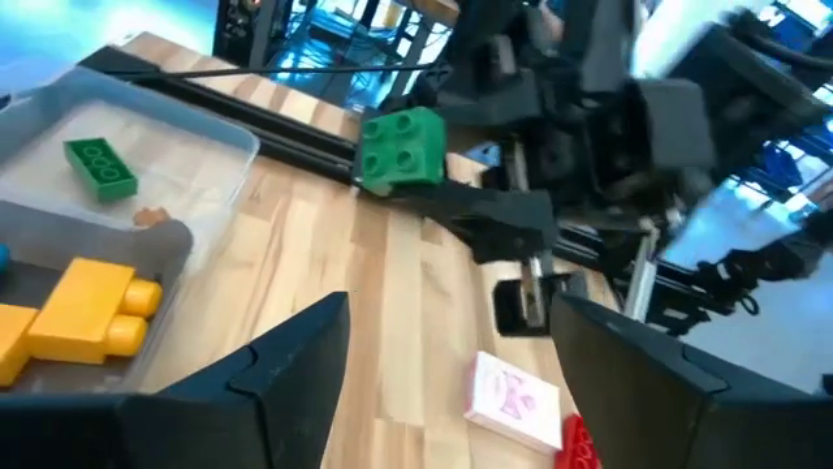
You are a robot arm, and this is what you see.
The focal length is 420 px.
Q: lateral offset of the green brick at (111,183) from the end effector's fingertips. In cm, please.
Left 28.3 centimeters
How far must I push the gripper forward so the fingertips line up with the green brick at (111,183) in cm?
Around 26.6 centimeters
